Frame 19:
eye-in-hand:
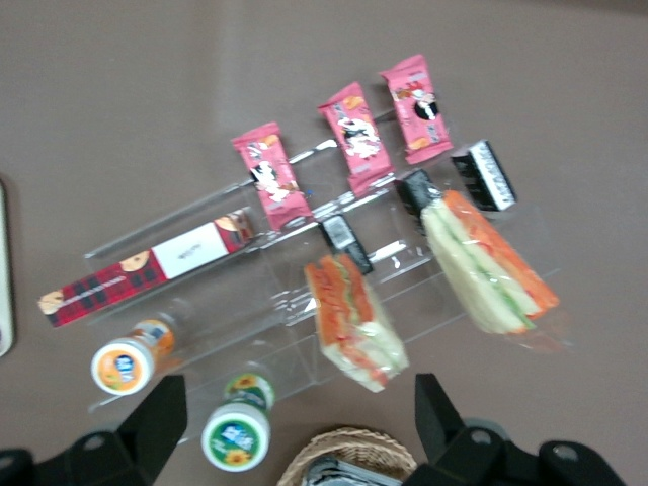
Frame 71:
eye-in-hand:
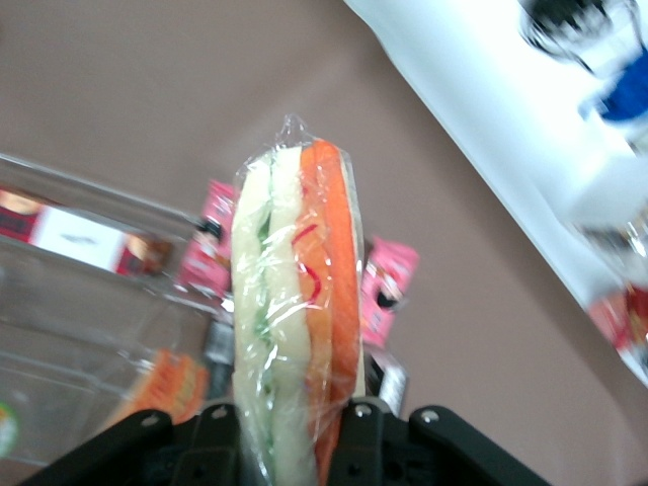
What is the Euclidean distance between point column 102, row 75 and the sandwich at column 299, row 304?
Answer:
50.8 centimeters.
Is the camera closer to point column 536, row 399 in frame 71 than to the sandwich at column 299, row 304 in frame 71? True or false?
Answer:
False.
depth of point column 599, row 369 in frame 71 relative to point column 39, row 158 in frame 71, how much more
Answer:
10.9 centimeters.
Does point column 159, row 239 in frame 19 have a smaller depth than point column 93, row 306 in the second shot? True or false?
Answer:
False.
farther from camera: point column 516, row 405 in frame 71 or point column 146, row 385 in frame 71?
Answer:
Point column 516, row 405 in frame 71.
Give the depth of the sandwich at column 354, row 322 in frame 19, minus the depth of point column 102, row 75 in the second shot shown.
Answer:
-17.1 centimeters.
